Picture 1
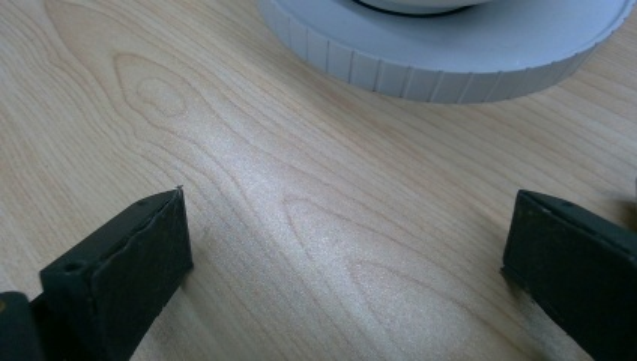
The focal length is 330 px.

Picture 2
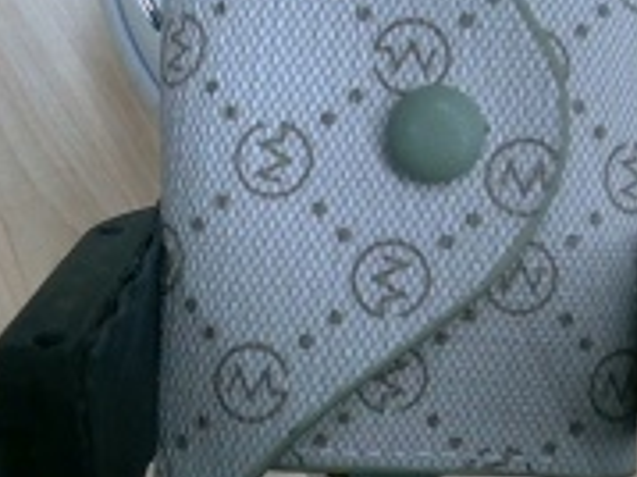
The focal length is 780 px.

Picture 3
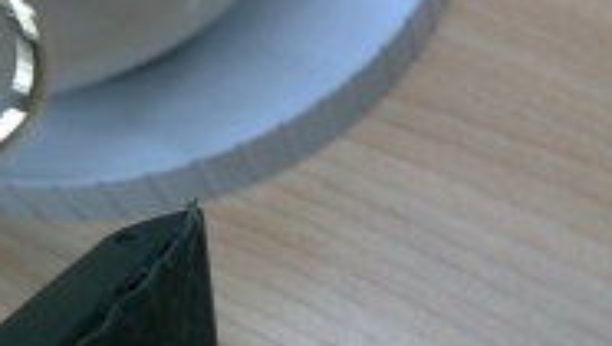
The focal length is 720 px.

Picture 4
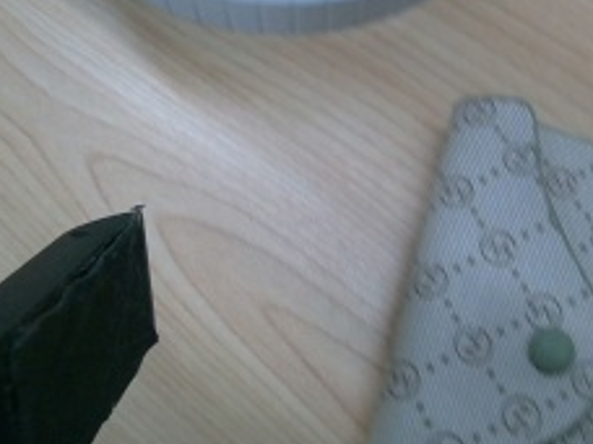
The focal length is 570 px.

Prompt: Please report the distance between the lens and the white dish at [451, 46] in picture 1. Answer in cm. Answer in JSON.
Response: {"answer_cm": 11.6}

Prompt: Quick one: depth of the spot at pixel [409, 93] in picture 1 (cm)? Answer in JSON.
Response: {"answer_cm": 11.9}

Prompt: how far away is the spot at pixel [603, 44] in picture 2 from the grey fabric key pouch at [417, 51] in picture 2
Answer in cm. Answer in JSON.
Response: {"answer_cm": 2.1}

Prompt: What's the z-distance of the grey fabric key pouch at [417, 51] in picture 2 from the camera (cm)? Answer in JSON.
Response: {"answer_cm": 8.3}

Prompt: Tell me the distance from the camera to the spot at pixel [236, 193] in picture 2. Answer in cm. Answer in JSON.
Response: {"answer_cm": 8.5}

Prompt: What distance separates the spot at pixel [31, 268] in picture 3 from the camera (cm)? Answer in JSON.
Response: {"answer_cm": 17.3}

